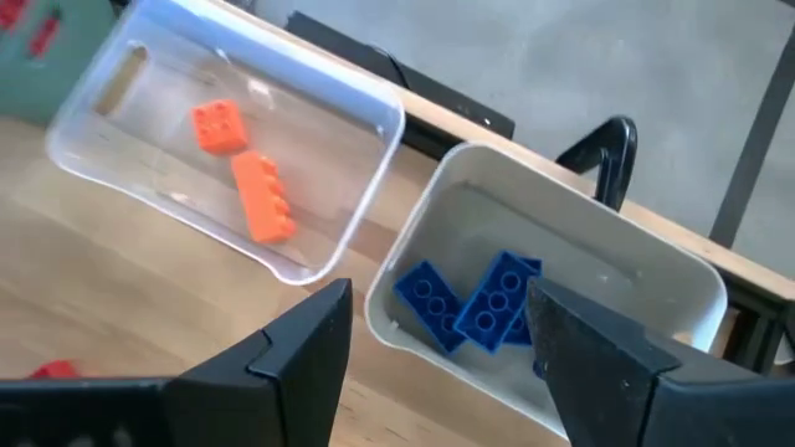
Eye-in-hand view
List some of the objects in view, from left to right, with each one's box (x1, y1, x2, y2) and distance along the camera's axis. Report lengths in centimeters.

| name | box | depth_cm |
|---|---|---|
| red toy brick | [29, 14, 60, 57] | 27.9 |
| clear plastic bin | [47, 0, 405, 284] | 34.0 |
| orange toy brick | [191, 99, 248, 155] | 30.9 |
| orange toy brick | [231, 150, 296, 242] | 29.3 |
| clear plastic bin | [365, 144, 727, 437] | 32.9 |
| blue toy brick | [394, 261, 466, 354] | 29.9 |
| blue toy brick | [453, 252, 533, 354] | 27.9 |
| black clamp handle | [556, 115, 637, 211] | 31.2 |
| black metal bar | [709, 29, 795, 247] | 126.1 |

